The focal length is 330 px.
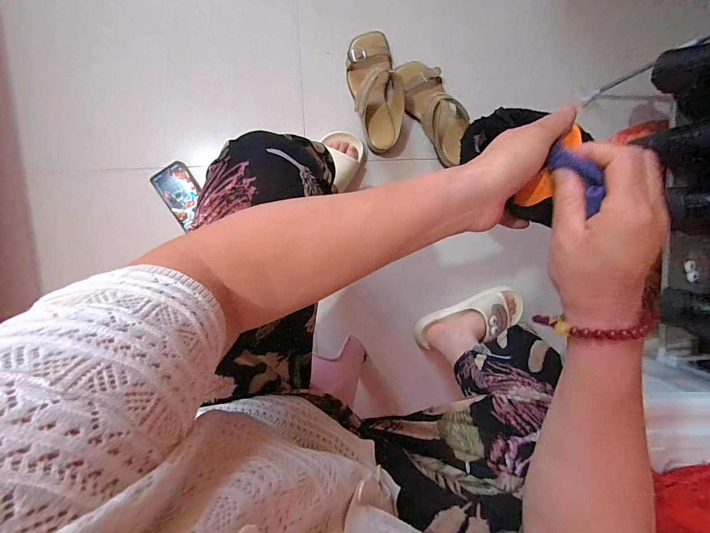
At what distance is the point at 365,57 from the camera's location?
674 mm

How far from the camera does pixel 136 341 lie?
0.14 meters

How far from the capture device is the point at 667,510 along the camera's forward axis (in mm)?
547

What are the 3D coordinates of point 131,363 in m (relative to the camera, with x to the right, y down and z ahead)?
(-0.088, 0.038, 0.130)

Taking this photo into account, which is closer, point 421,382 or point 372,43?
point 372,43

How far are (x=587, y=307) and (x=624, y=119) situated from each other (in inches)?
28.36

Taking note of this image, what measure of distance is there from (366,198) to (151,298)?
5.70 inches

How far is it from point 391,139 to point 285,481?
63.7cm

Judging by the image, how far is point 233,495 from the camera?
0.15m

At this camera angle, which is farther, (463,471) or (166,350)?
(463,471)

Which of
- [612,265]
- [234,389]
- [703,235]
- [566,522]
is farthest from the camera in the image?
[703,235]

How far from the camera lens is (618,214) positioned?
227mm

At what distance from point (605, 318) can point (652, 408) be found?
504 millimetres

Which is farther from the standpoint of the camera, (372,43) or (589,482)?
(372,43)

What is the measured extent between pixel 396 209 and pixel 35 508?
0.703 feet

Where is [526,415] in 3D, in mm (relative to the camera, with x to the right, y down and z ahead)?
(189, 164, 368)

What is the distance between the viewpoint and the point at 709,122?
0.53m

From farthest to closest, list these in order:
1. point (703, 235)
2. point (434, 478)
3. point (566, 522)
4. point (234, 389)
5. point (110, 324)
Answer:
point (703, 235)
point (434, 478)
point (234, 389)
point (566, 522)
point (110, 324)

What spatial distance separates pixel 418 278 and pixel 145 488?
0.70m

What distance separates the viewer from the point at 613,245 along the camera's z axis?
0.23m

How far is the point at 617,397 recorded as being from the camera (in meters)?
0.25

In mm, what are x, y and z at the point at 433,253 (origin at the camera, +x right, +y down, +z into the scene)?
(178, -29, 759)

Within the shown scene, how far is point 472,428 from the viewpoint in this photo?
0.38 metres
